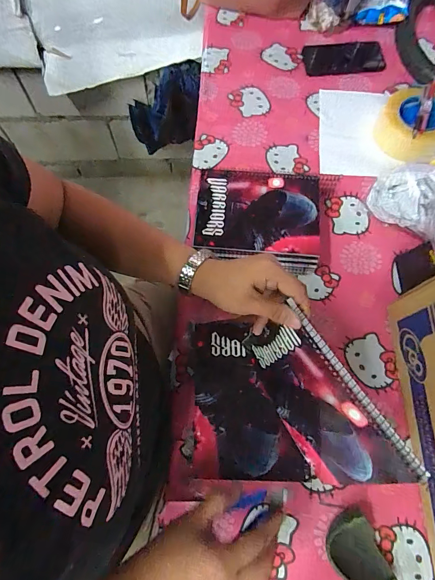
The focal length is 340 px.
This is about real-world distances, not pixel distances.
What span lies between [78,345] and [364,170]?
1.985 ft

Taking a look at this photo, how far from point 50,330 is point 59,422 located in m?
0.063

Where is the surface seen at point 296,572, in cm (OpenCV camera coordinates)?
(9.8, 36.4, 42.8)

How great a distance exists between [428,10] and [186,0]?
0.555m

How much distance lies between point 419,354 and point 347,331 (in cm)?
10.1

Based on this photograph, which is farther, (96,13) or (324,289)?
(96,13)

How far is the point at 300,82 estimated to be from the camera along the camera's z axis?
0.728 metres

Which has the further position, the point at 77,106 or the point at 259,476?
the point at 77,106

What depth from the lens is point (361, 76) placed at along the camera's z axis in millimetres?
736

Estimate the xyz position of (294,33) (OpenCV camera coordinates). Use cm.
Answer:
(16.6, -56.6, 77.2)

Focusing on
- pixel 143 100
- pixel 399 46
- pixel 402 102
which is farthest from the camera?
pixel 143 100

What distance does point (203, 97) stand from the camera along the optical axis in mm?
708

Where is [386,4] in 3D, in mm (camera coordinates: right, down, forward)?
(350, -595, 743)

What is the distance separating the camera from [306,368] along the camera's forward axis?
36.4 centimetres

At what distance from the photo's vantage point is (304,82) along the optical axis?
72.9 cm

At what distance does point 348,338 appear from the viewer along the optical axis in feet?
1.778

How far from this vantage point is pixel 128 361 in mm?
283

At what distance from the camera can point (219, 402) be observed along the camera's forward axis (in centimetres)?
44.8

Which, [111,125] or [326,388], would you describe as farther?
[111,125]

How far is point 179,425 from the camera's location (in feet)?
1.594

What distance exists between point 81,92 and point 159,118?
0.830 ft

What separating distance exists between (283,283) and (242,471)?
247mm

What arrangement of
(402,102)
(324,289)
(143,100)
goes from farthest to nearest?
(143,100) > (402,102) > (324,289)
